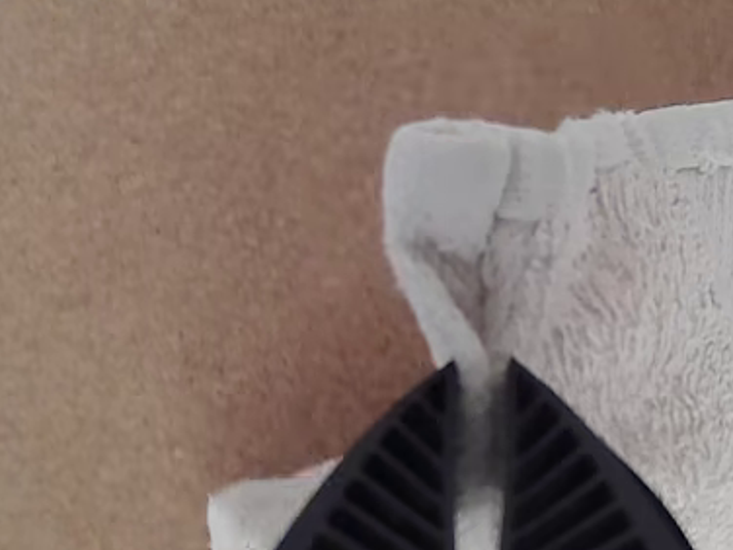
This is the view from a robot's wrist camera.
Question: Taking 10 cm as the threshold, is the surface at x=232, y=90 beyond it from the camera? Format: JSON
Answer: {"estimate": true}

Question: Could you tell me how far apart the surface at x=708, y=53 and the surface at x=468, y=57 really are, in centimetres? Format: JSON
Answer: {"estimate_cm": 6.5}

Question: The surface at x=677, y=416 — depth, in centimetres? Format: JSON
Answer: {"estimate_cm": 15.6}

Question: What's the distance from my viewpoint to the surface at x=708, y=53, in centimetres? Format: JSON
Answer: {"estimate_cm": 26.8}

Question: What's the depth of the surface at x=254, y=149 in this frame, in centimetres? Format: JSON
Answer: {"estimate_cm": 25.2}

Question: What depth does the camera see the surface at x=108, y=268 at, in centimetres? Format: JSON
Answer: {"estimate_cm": 24.3}

